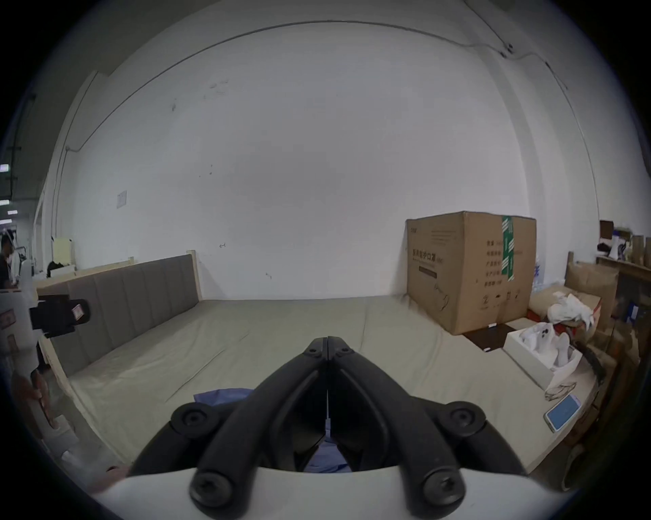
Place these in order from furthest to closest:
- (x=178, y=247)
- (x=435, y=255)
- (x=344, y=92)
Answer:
(x=178, y=247), (x=344, y=92), (x=435, y=255)

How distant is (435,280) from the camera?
2.727 feet

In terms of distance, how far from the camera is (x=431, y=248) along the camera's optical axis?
0.874 metres

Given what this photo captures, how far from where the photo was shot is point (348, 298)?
3.960 feet

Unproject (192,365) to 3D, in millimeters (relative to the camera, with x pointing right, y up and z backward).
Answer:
(-468, -369, -503)

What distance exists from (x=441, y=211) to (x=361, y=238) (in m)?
0.609

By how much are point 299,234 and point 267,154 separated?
59.7 centimetres

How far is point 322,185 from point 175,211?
46.88 inches

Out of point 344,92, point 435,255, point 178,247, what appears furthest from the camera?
point 178,247

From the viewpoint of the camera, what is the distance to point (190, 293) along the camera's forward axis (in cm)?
113.3

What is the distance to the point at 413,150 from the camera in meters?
1.096

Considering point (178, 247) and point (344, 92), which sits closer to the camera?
point (344, 92)

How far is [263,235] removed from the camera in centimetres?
121.3

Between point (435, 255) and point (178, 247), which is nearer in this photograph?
point (435, 255)

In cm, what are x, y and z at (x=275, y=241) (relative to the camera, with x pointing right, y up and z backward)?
(-32.1, 12.4, -121.6)

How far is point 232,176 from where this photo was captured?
1165mm

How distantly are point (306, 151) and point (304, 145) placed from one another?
0.149 ft

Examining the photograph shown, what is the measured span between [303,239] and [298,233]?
50 millimetres

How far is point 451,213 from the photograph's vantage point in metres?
0.662

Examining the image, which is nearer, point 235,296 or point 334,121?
point 334,121

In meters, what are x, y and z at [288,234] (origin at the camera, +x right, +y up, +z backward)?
(-0.239, 0.168, -1.208)

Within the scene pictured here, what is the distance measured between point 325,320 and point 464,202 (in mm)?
1256

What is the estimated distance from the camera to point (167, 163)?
116.3cm
